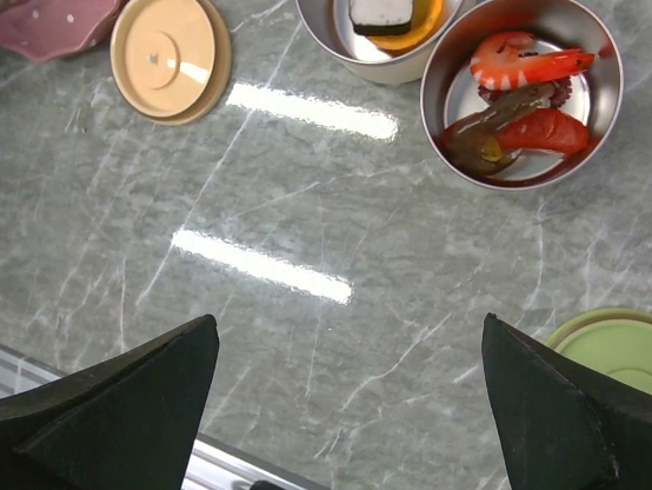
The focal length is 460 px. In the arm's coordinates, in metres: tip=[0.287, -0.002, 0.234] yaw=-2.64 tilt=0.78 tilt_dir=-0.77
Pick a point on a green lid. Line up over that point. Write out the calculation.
Green lid: pixel (630, 345)
Spot straight below the gripper: (439, 255)
Gap right in the image ≈ 0.137 m
Gap up in the image ≈ -0.059 m
Image right, in the arm's axes = (cos(yaw), sin(yaw)) = (cos(-2.64), sin(-2.64)) = (-0.877, -0.481)
Image up, in the arm's axes = (-sin(yaw), cos(yaw)) = (0.481, -0.877)
Move = gap right * image right + gap up * image up = 0.137 * (-0.877, -0.481) + (-0.059) * (0.481, -0.877) = (-0.149, -0.014) m
Target = tip + move = (0.287, -0.002) + (-0.149, -0.014) = (0.138, -0.016) m
Length of the move = sqrt((-0.149)^2 + (-0.014)^2) = 0.150 m
Lined up already (within 0.02 m)? 0.150 >= 0.02, so no
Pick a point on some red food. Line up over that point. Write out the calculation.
Red food: pixel (549, 130)
Spot straight below the gripper: (439, 255)
Gap right in the image ≈ 0.073 m
Gap up in the image ≈ 0.088 m
Image right, in the arm's axes = (cos(yaw), sin(yaw)) = (cos(-2.64), sin(-2.64)) = (-0.877, -0.481)
Image up, in the arm's axes = (-sin(yaw), cos(yaw)) = (0.481, -0.877)
Move = gap right * image right + gap up * image up = 0.073 * (-0.877, -0.481) + 0.088 * (0.481, -0.877) = (-0.022, -0.112) m
Target = tip + move = (0.287, -0.002) + (-0.022, -0.112) = (0.265, -0.114) m
Length of the move = sqrt((-0.022)^2 + (-0.112)^2) = 0.114 m
Lined up already (within 0.02 m)? 0.114 >= 0.02, so no
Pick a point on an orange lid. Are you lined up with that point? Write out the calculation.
Orange lid: pixel (161, 39)
Spot straight below the gripper: (439, 255)
Gap right in the image ≈ -0.237 m
Gap up in the image ≈ 0.181 m
Image right, in the arm's axes = (cos(yaw), sin(yaw)) = (cos(-2.64), sin(-2.64)) = (-0.877, -0.481)
Image up, in the arm's axes = (-sin(yaw), cos(yaw)) = (0.481, -0.877)
Move = gap right * image right + gap up * image up = -0.237 * (-0.877, -0.481) + 0.181 * (0.481, -0.877) = (0.295, -0.045) m
Target = tip + move = (0.287, -0.002) + (0.295, -0.045) = (0.582, -0.047) m
Length of the move = sqrt(0.295^2 + (-0.045)^2) = 0.298 m
Lined up (within 0.02 m)? 0.298 >= 0.02, so no
